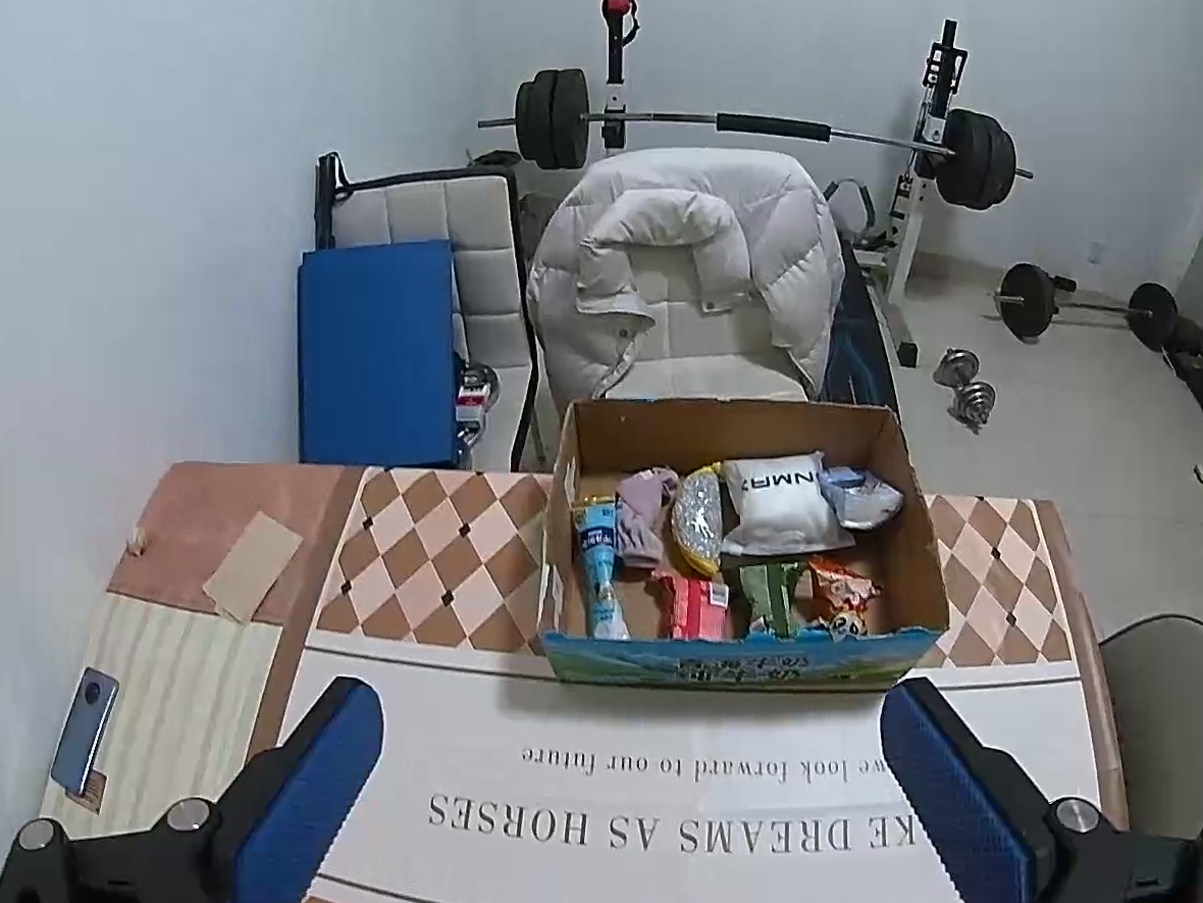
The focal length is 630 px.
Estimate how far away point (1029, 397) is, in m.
1.736
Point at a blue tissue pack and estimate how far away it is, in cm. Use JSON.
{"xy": [865, 502], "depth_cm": 54.3}
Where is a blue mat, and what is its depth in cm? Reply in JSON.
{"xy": [375, 349], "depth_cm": 101.0}
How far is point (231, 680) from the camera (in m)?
0.527
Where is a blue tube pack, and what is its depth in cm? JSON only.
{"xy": [599, 563], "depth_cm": 56.1}
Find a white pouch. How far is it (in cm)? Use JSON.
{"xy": [773, 497], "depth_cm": 57.3}
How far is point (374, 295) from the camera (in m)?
0.996
